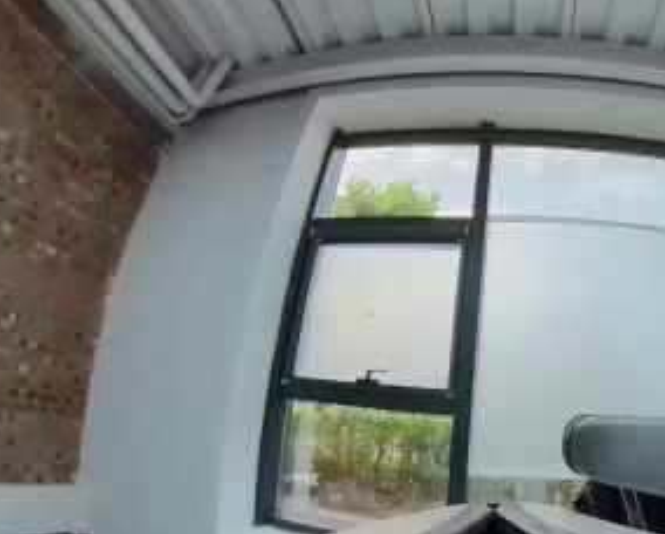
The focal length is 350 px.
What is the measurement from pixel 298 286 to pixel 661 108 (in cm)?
220.4

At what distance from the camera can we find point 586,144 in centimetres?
165.5

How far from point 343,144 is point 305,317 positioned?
3.747 ft

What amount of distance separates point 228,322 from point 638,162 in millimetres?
2357

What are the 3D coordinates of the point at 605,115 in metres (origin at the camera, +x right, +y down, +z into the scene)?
(1.389, -0.929, 1.507)

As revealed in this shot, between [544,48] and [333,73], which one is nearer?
[544,48]

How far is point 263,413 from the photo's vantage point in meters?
1.75

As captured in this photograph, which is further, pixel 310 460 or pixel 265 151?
pixel 265 151

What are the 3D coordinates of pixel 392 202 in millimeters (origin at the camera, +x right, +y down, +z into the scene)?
(319, -368, 2021)

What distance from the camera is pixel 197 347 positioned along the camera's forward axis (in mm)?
1760

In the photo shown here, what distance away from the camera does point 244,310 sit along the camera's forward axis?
67.56 inches

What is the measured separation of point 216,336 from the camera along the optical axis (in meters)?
1.73

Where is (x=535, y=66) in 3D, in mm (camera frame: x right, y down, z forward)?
(939, -1110, 1555)

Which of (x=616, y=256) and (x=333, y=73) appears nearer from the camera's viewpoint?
(x=616, y=256)

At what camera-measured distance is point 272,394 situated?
5.893 ft

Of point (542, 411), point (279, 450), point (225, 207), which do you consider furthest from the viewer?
point (225, 207)

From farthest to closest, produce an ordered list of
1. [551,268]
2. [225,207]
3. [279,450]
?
[225,207] > [279,450] > [551,268]

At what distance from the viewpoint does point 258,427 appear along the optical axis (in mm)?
1702

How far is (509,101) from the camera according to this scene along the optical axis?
1.73 meters

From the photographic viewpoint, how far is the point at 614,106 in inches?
56.33

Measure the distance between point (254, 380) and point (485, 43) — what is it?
6.825 feet

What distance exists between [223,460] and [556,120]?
2402 millimetres

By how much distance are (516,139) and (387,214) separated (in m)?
0.88
